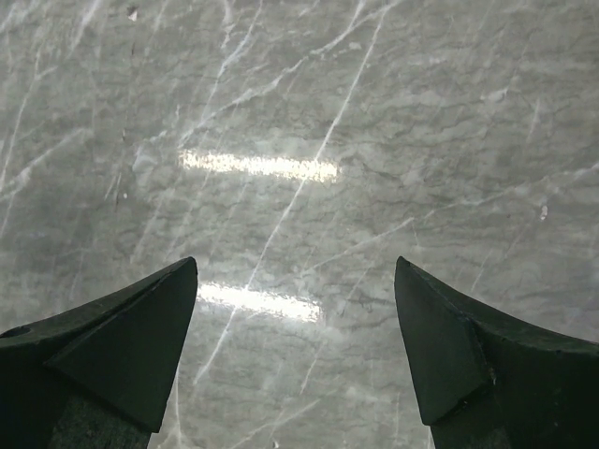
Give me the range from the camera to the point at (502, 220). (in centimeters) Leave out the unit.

24.6

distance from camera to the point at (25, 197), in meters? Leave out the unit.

0.358

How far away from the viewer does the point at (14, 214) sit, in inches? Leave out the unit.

14.2

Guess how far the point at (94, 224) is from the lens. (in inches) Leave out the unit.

13.2

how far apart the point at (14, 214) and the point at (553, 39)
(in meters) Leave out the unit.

0.481

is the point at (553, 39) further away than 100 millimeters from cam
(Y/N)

Y.

